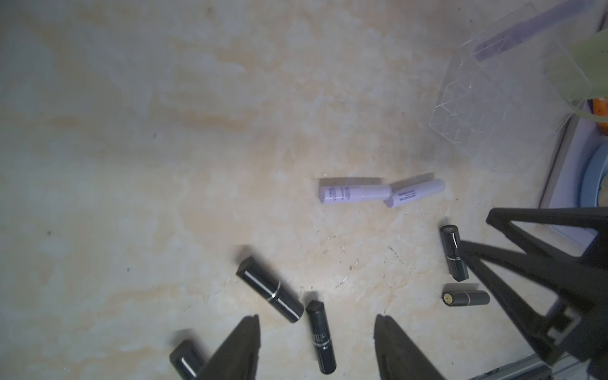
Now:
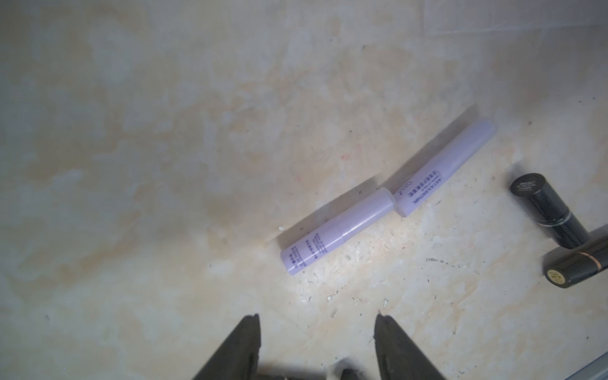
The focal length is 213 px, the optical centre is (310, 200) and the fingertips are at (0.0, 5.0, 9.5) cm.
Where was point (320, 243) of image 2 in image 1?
[348, 191]
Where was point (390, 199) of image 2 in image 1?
[389, 191]
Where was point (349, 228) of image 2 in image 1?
[365, 193]
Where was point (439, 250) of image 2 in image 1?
[396, 245]
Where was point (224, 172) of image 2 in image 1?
[314, 123]
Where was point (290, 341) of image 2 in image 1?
[292, 255]
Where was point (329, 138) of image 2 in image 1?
[371, 142]
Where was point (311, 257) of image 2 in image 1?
[341, 198]
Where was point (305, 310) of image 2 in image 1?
[311, 238]
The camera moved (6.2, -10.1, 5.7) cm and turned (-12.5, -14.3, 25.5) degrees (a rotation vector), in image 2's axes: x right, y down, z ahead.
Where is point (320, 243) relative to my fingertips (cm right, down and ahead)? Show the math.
Same point in image 1: (348, 191)
Lens distortion: small
With the camera's turn undone = (348, 191) rotated by (12.5, 14.3, -25.5) degrees = (388, 112)
Parallax in y = 112 - 243 = -131 px
Pixels from centre = 112 - 200 = -88 px
Depth = (focal length * move down - pixels from centre * move ahead) / parallax = (213 * (-10.1) - (-88) * 5.7) / (-131) = (-2151.3 - (-501.6)) / (-131) = -1649.7 / (-131) = 12.6 cm
Right of the camera: about 0.5 cm
Down from the camera: about 2.4 cm
Offset = (right, down, depth) - fingertips = (0.5, 2.4, 12.6) - (0.0, 5.0, 9.5) = (0.5, -2.6, 3.1) cm
Between the fingers? no
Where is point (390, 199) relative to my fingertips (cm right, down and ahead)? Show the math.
Same point in image 1: (389, 191)
Lens distortion: small
With the camera's turn undone = (389, 191) rotated by (12.5, 14.3, -25.5) degrees = (436, 86)
Parallax in y = 86 - 199 = -113 px
Pixels from centre = 86 - 200 = -114 px
Depth = (focal length * move down - pixels from centre * move ahead) / parallax = (213 * (-10.1) - (-114) * 5.7) / (-113) = (-2151.3 - (-649.8)) / (-113) = -1501.5 / (-113) = 13.3 cm
Right of the camera = (x - centre x) * depth / focal length = (390 - 310) * 13.3 / 213 = 5.0 cm
Down from the camera = (y - centre y) * depth / focal length = (199 - 200) * 13.3 / 213 = -0.1 cm
Offset = (right, down, depth) - fingertips = (5.0, -0.1, 13.3) - (0.0, 5.0, 9.5) = (5.0, -5.1, 3.8) cm
Between the fingers? no
